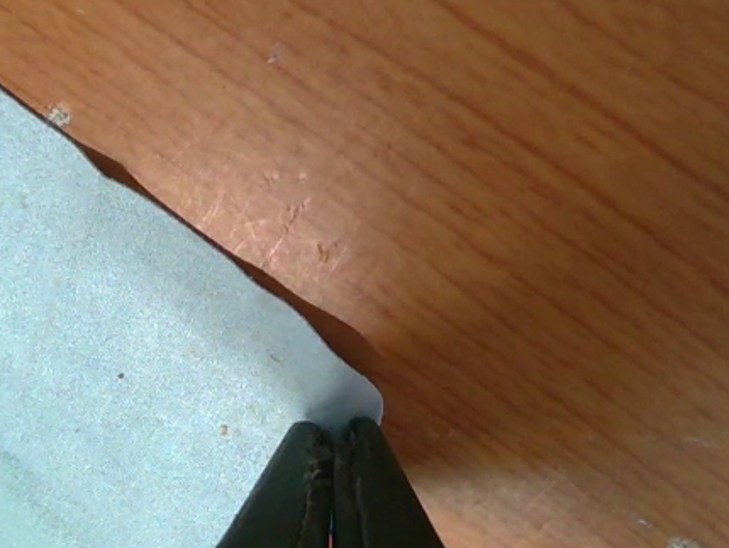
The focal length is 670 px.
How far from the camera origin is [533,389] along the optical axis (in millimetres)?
88

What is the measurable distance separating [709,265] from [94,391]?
0.295 feet

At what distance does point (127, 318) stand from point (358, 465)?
0.044m

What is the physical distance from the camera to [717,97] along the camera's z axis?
0.069 m

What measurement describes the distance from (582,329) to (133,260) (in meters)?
0.061

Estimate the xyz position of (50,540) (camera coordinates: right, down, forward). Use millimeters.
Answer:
(-59, 50, 124)

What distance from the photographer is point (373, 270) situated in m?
0.086

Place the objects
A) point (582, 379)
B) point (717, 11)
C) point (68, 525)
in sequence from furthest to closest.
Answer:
point (68, 525), point (582, 379), point (717, 11)

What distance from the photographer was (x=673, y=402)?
0.084m

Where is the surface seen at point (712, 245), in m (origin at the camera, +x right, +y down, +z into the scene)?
(0.039, -0.003, 0.075)

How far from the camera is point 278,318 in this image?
9.2 centimetres

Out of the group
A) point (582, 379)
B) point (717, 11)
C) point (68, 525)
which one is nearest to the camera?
point (717, 11)

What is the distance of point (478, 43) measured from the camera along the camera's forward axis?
0.236 feet

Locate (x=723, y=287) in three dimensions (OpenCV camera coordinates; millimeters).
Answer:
(40, 1, 77)

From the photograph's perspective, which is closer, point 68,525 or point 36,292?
point 36,292

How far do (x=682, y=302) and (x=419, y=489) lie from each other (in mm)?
45

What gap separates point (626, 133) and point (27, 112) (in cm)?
7.7

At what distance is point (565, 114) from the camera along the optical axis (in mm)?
73

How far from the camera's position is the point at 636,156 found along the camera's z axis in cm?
7.3

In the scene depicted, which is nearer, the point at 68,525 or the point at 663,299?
the point at 663,299

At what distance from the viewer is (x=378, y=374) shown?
92 millimetres

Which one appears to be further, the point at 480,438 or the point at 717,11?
the point at 480,438

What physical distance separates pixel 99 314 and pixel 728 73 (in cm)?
8.8
